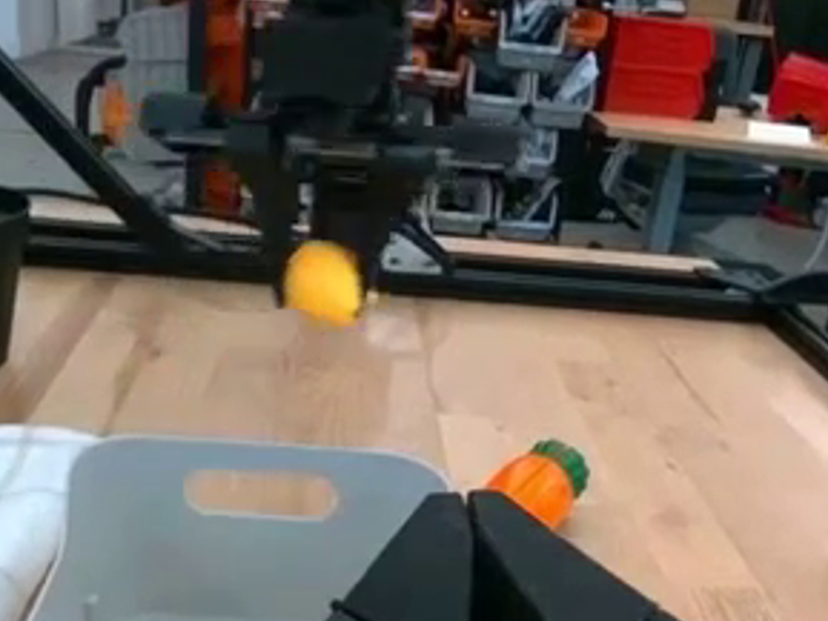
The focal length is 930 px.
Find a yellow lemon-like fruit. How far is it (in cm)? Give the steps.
Location: (325, 296)
Opposite edges: (286, 268), (362, 293)
Apparent size = √((362 - 286)² + (293 - 268)²) = 80 px
True size ≈ 3.8 cm
Distance from the camera = focal length × true size / apparent size = 930 × 3.8 / 80 = 44.2 cm
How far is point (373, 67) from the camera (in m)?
0.400
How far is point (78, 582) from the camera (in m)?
0.343
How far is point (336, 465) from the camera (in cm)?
35.2
